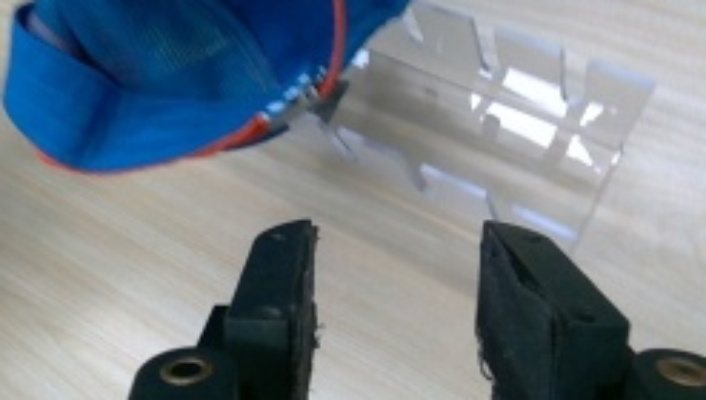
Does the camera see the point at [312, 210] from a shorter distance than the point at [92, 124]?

no

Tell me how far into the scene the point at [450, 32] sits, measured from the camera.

around 27.2 centimeters

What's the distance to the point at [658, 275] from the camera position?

around 27.6 centimeters

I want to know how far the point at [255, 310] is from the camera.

around 7.6 centimeters

